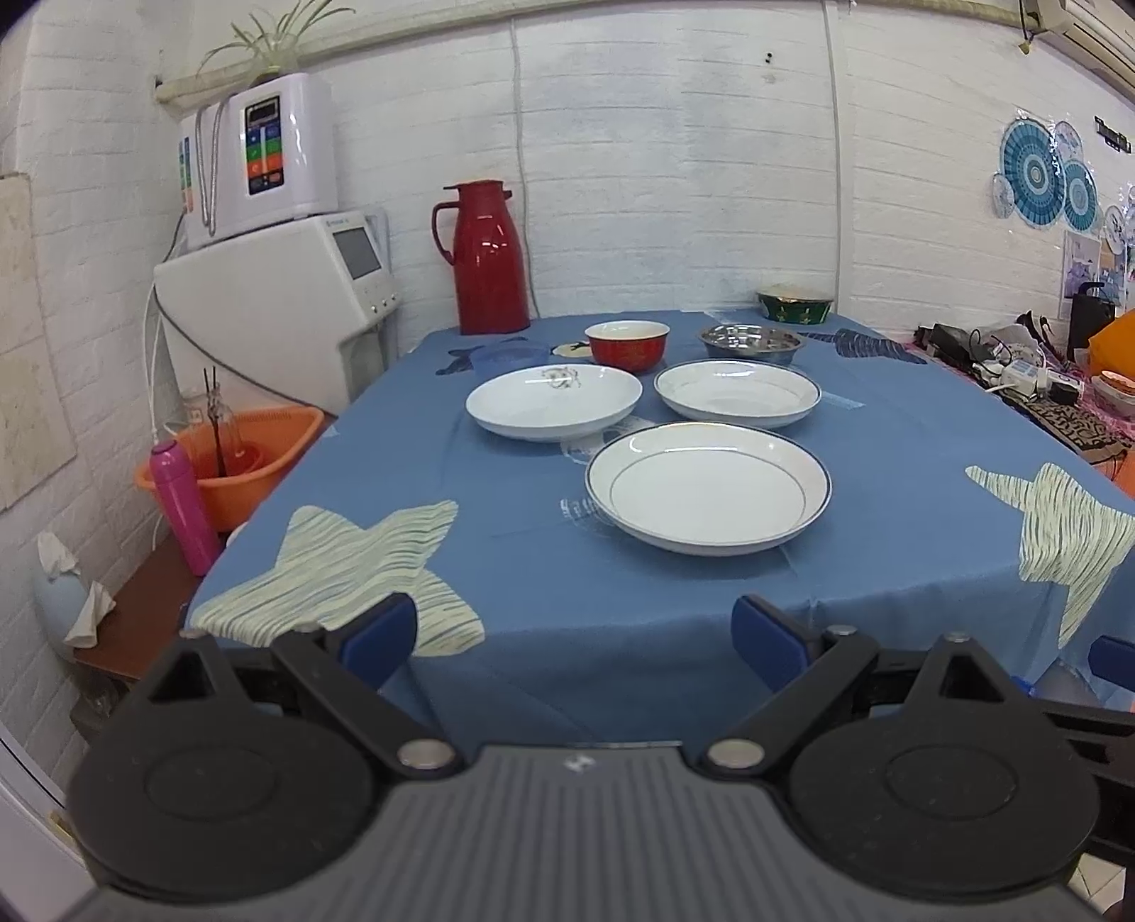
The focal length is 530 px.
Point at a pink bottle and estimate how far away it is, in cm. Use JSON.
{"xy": [179, 494], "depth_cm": 56.5}
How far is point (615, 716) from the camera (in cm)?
30.2
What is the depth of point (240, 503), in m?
0.666
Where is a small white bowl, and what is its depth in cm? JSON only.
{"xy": [550, 401], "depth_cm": 57.9}
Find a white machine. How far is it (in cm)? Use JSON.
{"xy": [293, 302], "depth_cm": 77.9}
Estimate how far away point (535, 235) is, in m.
0.981
